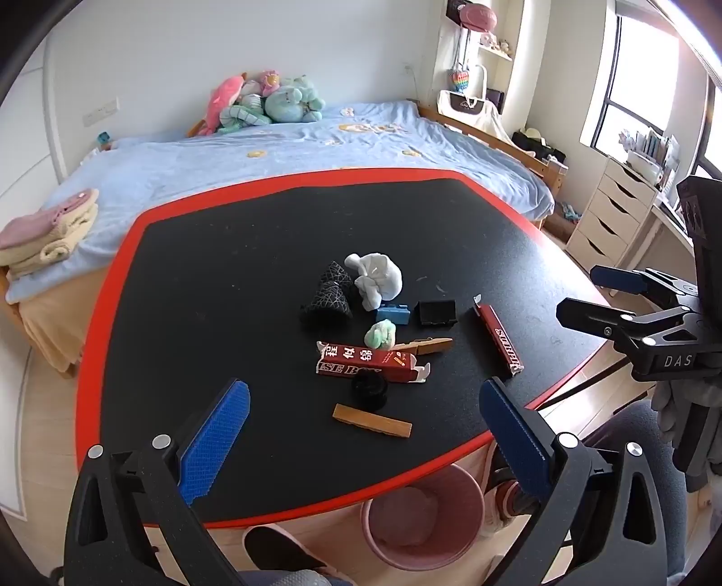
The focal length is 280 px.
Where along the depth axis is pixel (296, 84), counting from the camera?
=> 39.6 in
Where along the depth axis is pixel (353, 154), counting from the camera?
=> 30.5 in
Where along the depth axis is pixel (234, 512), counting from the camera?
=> 5.5 in
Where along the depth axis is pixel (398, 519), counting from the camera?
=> 18.6 in
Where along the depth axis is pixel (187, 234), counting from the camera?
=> 13.3 in
